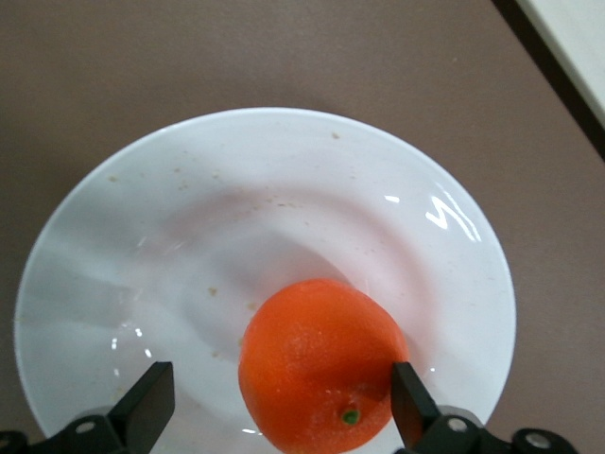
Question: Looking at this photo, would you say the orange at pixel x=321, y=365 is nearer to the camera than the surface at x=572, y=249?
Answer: yes

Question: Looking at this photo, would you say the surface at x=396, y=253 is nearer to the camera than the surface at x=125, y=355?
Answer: yes

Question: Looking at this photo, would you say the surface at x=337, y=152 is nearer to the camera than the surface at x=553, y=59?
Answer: yes

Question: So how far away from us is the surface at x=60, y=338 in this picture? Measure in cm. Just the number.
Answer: 17.2

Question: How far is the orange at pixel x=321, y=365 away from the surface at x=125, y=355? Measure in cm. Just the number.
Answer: 12.2

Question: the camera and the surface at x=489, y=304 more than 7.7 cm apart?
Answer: yes

